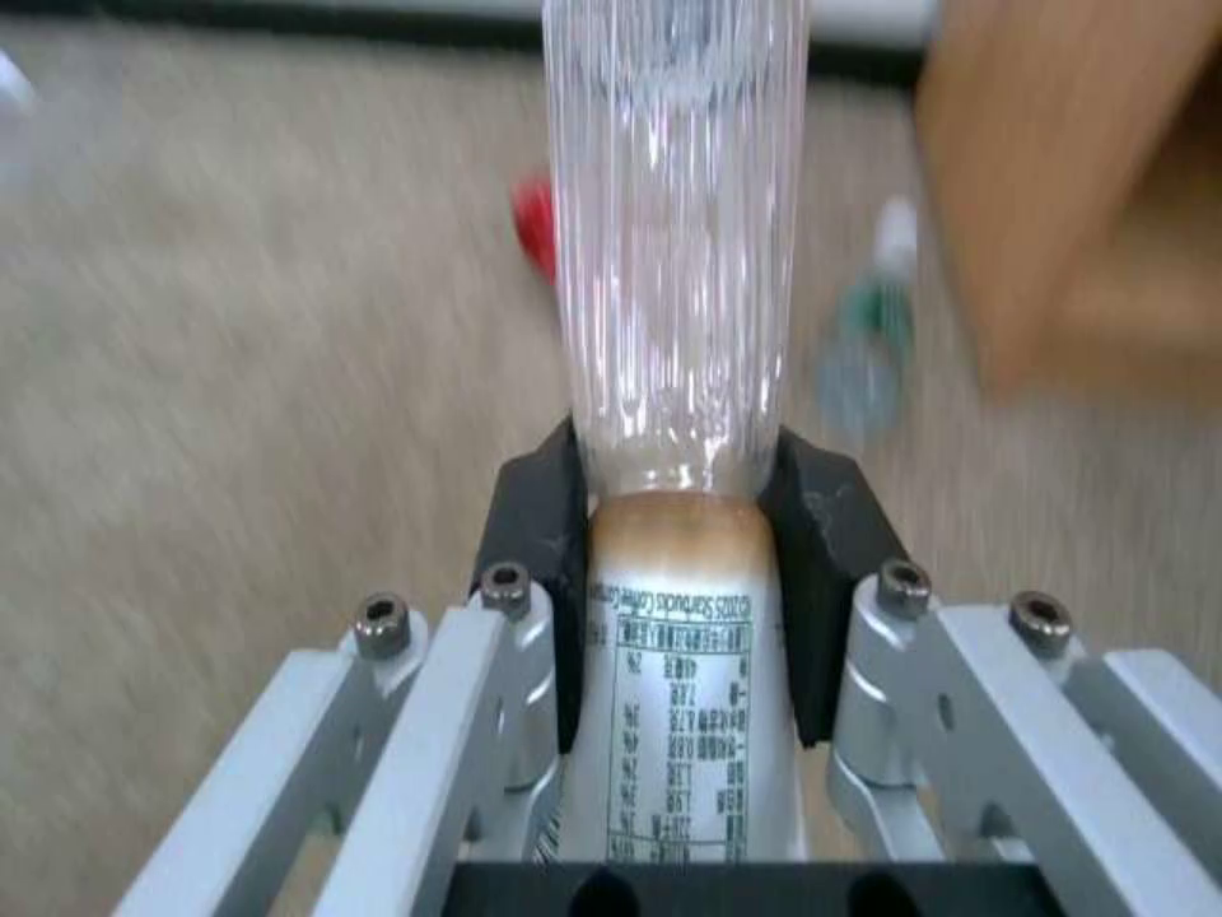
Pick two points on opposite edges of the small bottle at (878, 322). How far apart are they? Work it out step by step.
Physical size ≈ 5.8 cm
Edge pixels: (836, 314), (913, 329)
Apparent size = sqrt((913 - 836)^2 + (329 - 314)^2) = 78 px
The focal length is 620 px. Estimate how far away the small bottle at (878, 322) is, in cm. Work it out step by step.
Distance = focal length * physical size / apparent size = 620 * 5.8 / 78 = 46.1 cm
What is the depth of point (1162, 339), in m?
0.429
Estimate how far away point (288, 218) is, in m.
0.546
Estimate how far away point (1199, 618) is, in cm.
40.5
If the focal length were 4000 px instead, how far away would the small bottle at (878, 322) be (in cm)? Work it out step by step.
Distance = focal length * physical size / apparent size = 4000 * 5.8 / 78 = 297.4 cm
